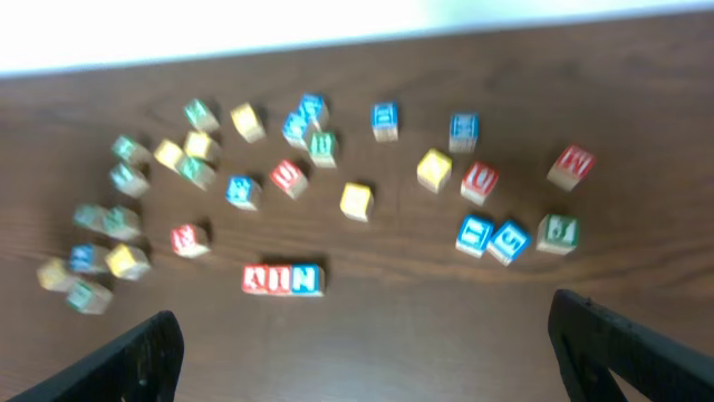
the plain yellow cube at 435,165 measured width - 0.04 m
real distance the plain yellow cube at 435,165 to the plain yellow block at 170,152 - 0.36 m
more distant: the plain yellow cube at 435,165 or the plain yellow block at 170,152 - the plain yellow block
